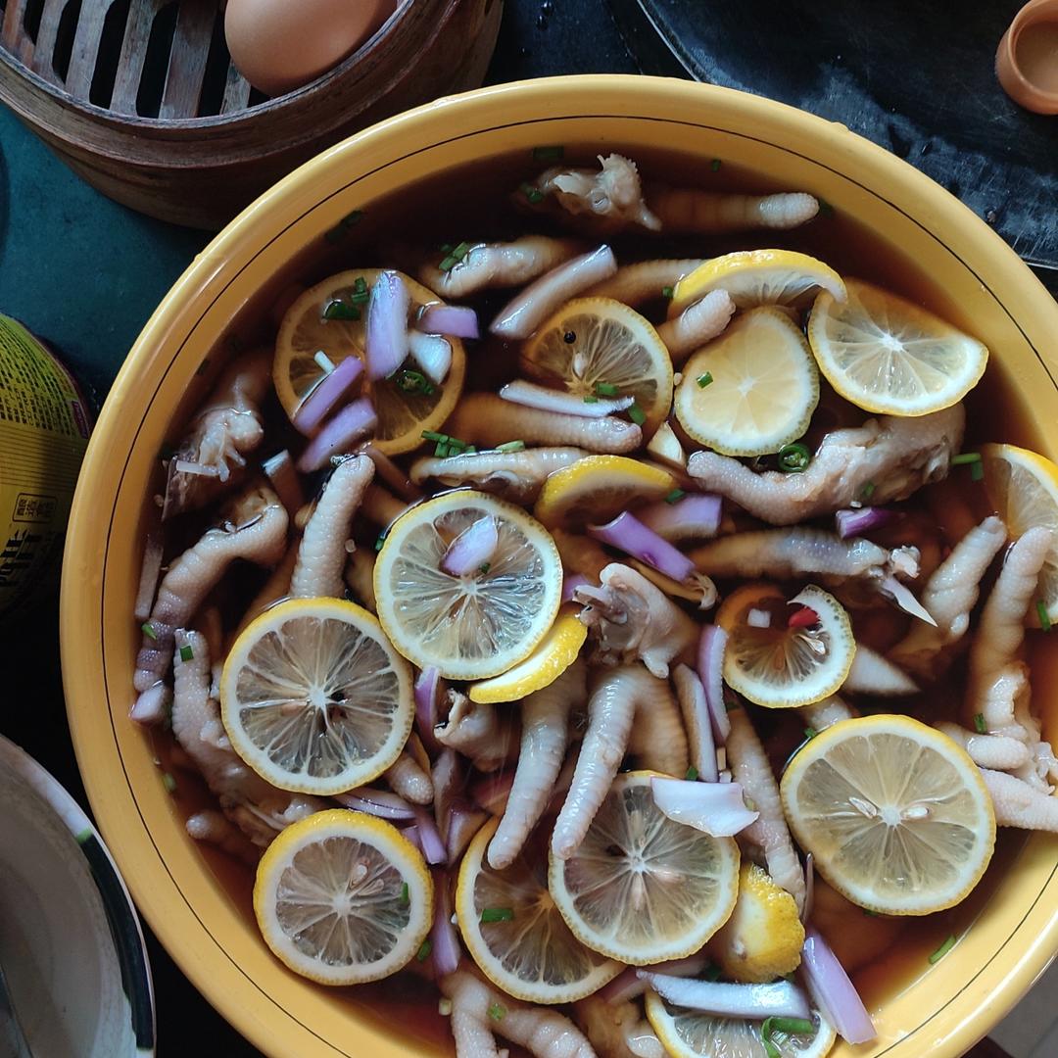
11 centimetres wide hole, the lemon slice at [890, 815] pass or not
Yes.

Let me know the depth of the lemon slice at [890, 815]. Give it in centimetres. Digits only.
38.3

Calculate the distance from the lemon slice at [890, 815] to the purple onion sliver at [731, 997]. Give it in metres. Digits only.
0.061

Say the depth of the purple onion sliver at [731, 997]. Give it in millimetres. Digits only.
386

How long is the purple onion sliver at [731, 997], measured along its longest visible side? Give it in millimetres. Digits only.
43

